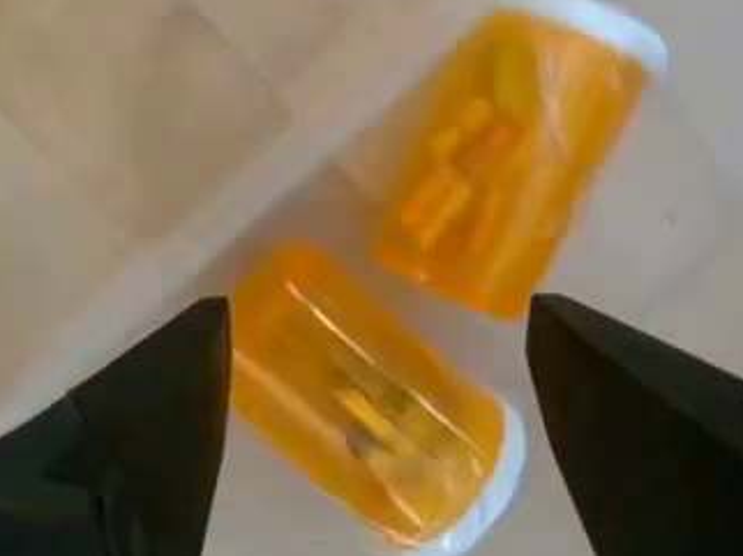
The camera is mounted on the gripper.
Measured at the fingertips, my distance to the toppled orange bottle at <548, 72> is 8.4 centimeters.
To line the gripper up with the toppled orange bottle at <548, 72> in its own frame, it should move 4.1 centimeters right and 2.6 centimeters up.
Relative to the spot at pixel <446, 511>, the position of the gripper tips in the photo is higher.
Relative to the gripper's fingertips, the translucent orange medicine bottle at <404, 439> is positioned 1.1 centimeters right, 5.3 centimeters down and 4.6 centimeters forward.
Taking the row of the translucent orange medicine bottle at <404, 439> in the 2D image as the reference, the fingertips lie above it.
